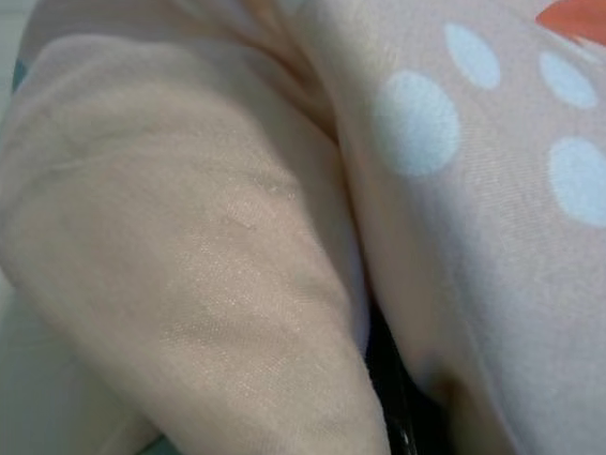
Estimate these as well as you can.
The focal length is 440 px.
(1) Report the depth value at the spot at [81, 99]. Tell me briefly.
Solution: Maybe 8.4 cm.
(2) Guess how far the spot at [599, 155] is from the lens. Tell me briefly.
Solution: About 6.1 cm from the camera.
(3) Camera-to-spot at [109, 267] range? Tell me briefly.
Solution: 6.6 cm or so.
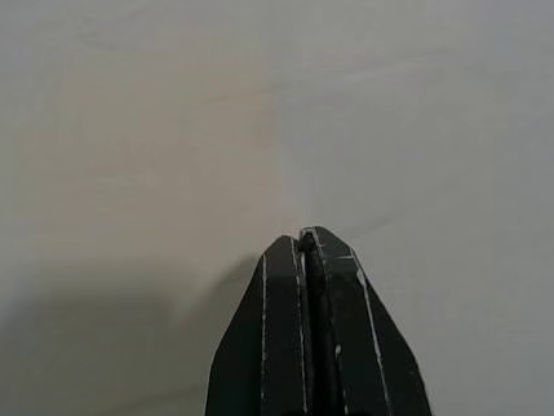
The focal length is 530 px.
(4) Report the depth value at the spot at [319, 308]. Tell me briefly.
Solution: Maybe 7.9 cm.
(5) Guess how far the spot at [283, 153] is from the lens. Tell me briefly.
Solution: About 12.7 cm from the camera.
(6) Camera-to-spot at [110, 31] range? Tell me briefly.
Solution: 16.2 cm or so.
